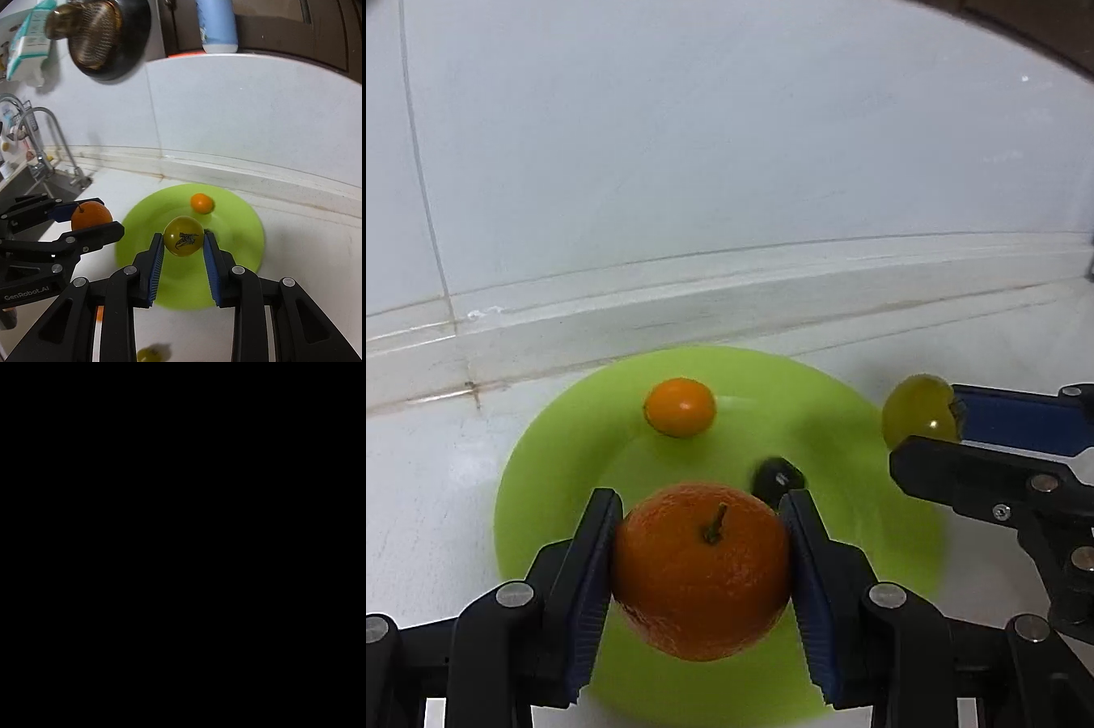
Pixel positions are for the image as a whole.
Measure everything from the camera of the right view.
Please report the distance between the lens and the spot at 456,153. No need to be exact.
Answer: 21 cm
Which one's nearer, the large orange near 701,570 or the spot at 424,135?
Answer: the large orange near 701,570
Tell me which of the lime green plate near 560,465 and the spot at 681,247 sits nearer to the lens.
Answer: the lime green plate near 560,465
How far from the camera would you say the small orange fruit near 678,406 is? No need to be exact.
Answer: 26 cm
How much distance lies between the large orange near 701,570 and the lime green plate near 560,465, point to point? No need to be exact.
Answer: 17 cm
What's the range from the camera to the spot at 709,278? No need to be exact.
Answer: 32 cm
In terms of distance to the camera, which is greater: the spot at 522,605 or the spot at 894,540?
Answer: the spot at 894,540
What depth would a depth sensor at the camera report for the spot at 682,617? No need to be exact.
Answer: 9 cm
